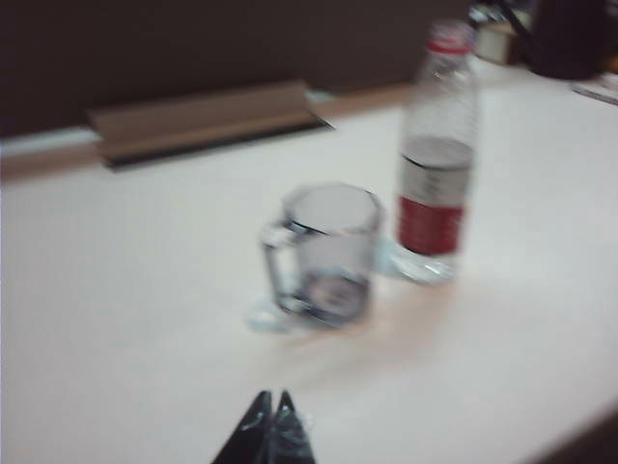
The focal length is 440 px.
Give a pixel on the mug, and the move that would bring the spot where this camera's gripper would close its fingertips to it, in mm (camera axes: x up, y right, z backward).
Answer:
(327, 253), offset (22, 18, -249)

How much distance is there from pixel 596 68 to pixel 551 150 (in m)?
0.469

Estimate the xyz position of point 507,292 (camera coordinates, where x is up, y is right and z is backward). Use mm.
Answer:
(-58, 185, -429)

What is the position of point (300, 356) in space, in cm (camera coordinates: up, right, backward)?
(-10.3, -1.4, -36.8)

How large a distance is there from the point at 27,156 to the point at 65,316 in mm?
415

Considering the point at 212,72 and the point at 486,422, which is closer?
the point at 486,422

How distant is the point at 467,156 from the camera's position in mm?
377

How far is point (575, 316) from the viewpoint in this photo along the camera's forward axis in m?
0.402

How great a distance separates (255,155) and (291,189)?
0.129m

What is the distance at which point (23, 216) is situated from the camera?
1.811ft

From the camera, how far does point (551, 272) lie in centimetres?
45.4

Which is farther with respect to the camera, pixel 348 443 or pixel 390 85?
pixel 390 85

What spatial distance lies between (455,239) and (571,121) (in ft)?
1.776

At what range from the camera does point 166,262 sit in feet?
1.555

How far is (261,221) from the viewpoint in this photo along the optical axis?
0.538 metres

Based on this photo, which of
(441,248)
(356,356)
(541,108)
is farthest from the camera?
(541,108)

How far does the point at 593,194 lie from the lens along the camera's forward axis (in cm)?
58.2

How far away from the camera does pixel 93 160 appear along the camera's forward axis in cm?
67.8

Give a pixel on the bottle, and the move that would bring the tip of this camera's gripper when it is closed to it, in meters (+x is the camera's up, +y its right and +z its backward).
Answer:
(436, 159), offset (0.102, 0.114, -0.288)
